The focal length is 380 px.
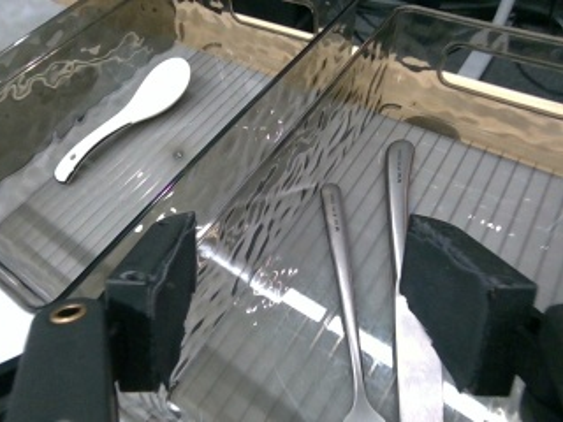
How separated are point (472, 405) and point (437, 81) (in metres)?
0.191

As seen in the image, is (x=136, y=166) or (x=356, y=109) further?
(x=136, y=166)

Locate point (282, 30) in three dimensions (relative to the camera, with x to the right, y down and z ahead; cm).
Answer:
(0.0, -14.2, 30.1)

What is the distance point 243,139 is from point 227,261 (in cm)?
6.4

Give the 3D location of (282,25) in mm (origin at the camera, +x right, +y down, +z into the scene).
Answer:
(0, -145, 299)

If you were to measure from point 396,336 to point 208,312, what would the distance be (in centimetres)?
9.7

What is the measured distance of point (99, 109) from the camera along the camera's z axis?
0.309 metres

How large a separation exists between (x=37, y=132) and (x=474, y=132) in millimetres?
318

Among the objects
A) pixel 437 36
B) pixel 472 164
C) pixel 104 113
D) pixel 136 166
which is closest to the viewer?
pixel 437 36

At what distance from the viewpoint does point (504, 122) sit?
0.835ft

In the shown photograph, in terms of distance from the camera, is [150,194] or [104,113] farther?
[104,113]

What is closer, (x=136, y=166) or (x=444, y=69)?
(x=444, y=69)

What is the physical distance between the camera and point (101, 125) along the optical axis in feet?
0.981

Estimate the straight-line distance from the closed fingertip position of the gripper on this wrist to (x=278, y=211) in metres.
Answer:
0.101

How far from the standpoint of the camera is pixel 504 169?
0.252 m

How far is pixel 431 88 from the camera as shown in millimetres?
262

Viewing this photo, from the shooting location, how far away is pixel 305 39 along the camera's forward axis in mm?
294

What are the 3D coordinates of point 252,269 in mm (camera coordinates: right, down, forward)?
(-17, 34, 218)

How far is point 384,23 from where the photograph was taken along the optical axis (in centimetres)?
23.0

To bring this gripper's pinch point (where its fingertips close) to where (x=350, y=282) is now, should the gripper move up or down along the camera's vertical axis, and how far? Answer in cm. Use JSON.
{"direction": "down", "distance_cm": 3.3}

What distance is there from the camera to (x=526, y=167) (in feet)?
0.823

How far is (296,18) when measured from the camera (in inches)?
11.47

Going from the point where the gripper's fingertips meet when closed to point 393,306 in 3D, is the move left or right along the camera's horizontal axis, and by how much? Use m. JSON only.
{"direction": "right", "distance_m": 0.056}

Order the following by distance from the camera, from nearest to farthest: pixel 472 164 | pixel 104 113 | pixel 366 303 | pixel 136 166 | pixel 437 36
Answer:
pixel 366 303, pixel 437 36, pixel 472 164, pixel 136 166, pixel 104 113

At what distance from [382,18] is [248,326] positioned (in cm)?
20.7

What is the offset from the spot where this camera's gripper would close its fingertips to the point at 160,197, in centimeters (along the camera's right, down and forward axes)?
(-5.6, -1.2, 5.2)

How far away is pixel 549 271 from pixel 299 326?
0.137 meters
